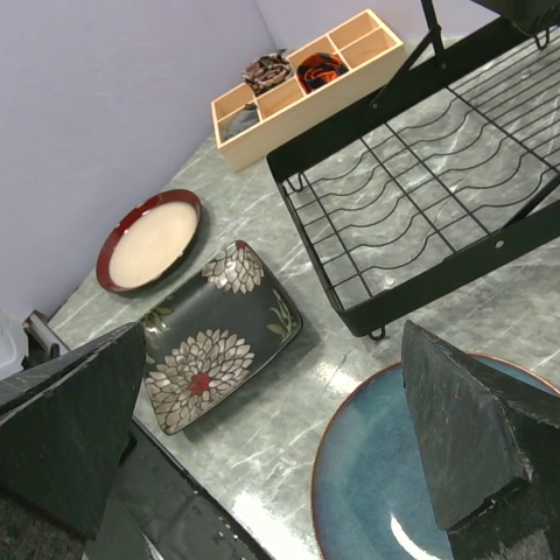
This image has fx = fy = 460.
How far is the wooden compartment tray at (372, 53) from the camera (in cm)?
68.9
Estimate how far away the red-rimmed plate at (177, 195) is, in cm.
71.1
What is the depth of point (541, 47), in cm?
58.6
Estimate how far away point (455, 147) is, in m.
0.553
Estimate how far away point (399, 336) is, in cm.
44.8
